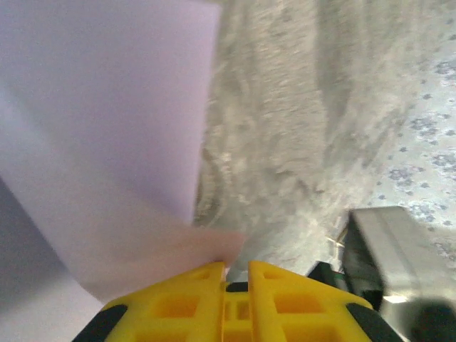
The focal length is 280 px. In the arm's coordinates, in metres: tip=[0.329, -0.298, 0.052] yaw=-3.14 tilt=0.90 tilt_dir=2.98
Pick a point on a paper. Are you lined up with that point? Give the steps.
Paper: at (108, 78)
Going straight down, the gripper lands at: (173, 234)
Gap right in the picture ≈ -0.010 m
Gap up in the picture ≈ 0.062 m
Picture right, in the arm's axes = (cos(yaw), sin(yaw)) = (cos(-3.14), sin(-3.14)) = (-1.000, -0.002)
Picture up, in the arm's axes = (-sin(yaw), cos(yaw)) = (0.002, -1.000)
Move = gap right * picture right + gap up * picture up = -0.010 * (-1.000, -0.002) + 0.062 * (0.002, -1.000) = (0.010, -0.062) m
New position = tip + move = (0.329, -0.298) + (0.010, -0.062) = (0.339, -0.360) m
Length of the move = sqrt(0.010^2 + (-0.062)^2) = 0.063 m
Lined up (within 0.02 m)? 0.063 >= 0.02, so no
